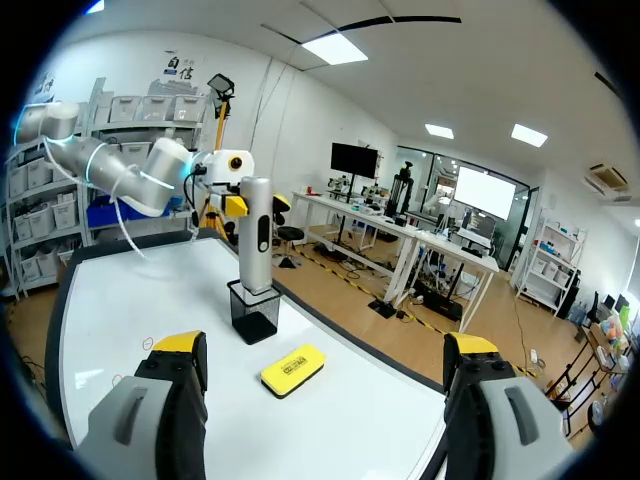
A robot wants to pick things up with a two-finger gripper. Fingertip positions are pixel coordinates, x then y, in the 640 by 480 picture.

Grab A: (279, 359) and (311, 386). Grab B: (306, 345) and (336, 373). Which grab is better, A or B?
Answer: A

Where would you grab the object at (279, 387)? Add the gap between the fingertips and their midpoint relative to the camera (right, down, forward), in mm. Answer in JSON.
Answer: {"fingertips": [[280, 357], [316, 384]], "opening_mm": 79, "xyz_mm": [-46, 208, 301]}

